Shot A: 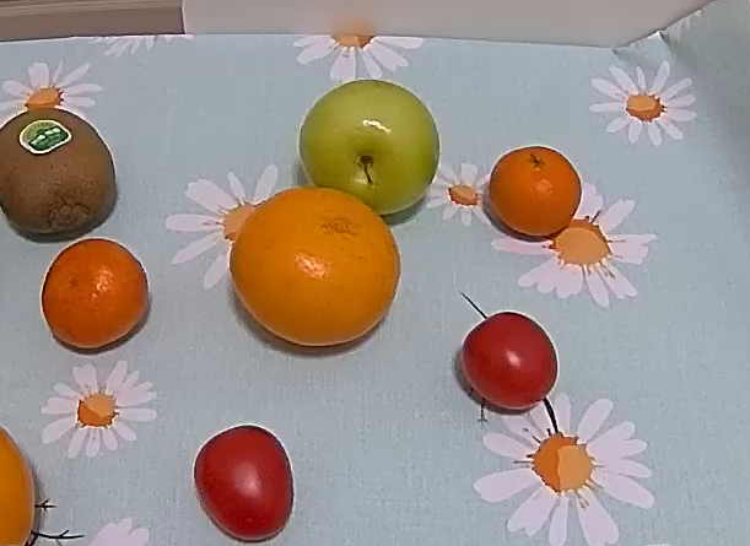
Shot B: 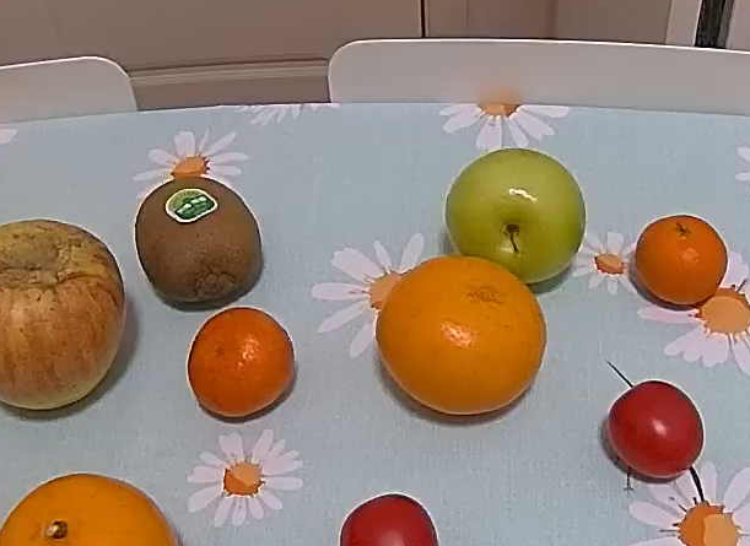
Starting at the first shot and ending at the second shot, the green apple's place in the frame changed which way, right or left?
right
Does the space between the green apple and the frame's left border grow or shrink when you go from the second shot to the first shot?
shrink
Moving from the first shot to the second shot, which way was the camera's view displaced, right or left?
left
